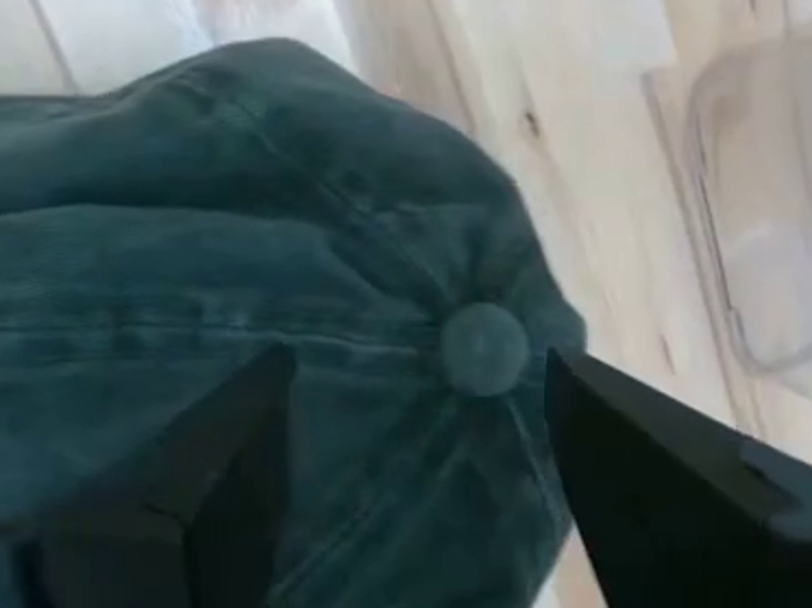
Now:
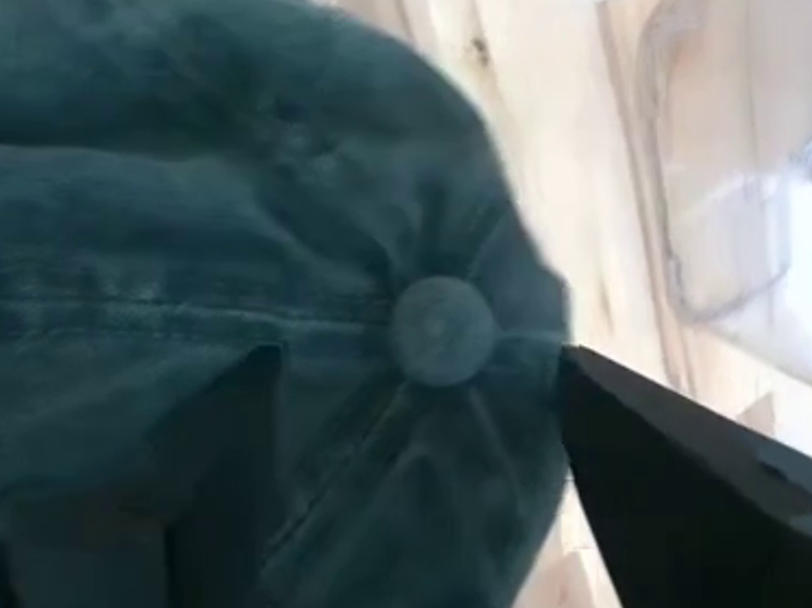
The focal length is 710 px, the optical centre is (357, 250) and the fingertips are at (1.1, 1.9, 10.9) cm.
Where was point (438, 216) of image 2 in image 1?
[479, 257]
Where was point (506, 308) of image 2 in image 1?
[537, 330]
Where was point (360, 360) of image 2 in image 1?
[414, 378]
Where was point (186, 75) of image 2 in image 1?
[274, 153]
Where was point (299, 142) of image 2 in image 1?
[364, 204]
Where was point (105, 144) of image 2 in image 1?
[211, 205]
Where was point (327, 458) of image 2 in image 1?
[387, 461]
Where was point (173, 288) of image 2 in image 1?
[260, 317]
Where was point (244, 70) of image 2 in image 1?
[321, 149]
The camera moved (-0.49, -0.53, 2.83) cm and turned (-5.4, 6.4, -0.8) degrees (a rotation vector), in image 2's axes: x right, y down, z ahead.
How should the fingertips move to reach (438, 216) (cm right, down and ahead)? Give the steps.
Same point in image 1: (479, 257)
Lens distortion: small
Without the rotation = (479, 257) rotated by (5.4, -6.4, 0.8) degrees = (399, 191)
Parallax in x = 399 - 438 = -39 px
Pixels from centre = 399 - 357 = 42 px
Depth = (focal length · move right - pixels from centre · move ahead) / parallax = (710 · (-0.49) - 42 · 2.83) / (-39) = (-347.9 - 118.86) / (-39) = -466.76 / (-39) = 12.0 cm
Right of the camera = (x - centre x) · depth / focal length = (438 - 357) · 12.0 / 710 = 1.4 cm
Down from the camera = (y - centre y) · depth / focal length = (216 - 250) · 12.0 / 710 = -0.6 cm
Offset = (right, down, depth) - fingertips = (1.4, -0.6, 12.0) - (1.1, 1.9, 10.9) = (0.3, -2.5, 1.1) cm
Is that point where the fingertips would close? no
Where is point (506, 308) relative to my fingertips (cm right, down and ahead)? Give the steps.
Same point in image 1: (537, 330)
Lens distortion: small
Without the rotation = (537, 330) rotated by (5.4, -6.4, 0.8) degrees = (453, 264)
Parallax in x = 453 - 506 = -53 px
Pixels from centre = 453 - 357 = 96 px
Depth = (focal length · move right - pixels from centre · move ahead) / parallax = (710 · (-0.49) - 96 · 2.83) / (-53) = (-347.9 - 271.68) / (-53) = -619.58 / (-53) = 11.7 cm
Right of the camera = (x - centre x) · depth / focal length = (506 - 357) · 11.7 / 710 = 2.5 cm
Down from the camera = (y - centre y) · depth / focal length = (308 - 250) · 11.7 / 710 = 1.0 cm
Offset = (right, down, depth) - fingertips = (2.5, 1.0, 11.7) - (1.1, 1.9, 10.9) = (1.4, -0.9, 0.8) cm
Is that point where the fingertips would close? maybe
